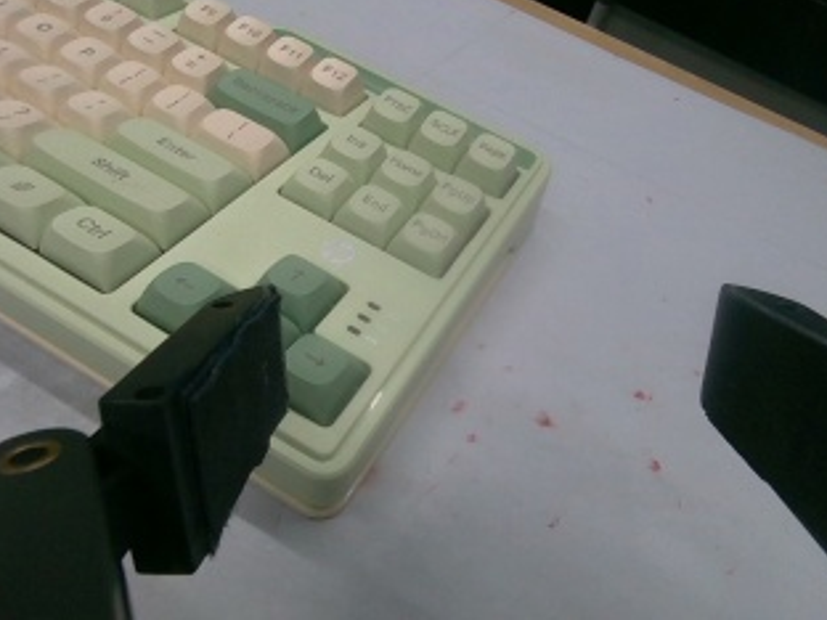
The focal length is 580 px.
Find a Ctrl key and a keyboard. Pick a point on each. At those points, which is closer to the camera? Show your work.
Ctrl key: pixel (94, 245), depth ≈ 14.1 cm
Keyboard: pixel (155, 157), depth ≈ 16.6 cm
Compare the depths: 14.1 < 16.6
Closer to the camera: Ctrl key
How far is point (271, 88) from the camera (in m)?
0.196
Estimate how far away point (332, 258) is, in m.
0.166
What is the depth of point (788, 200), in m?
0.327
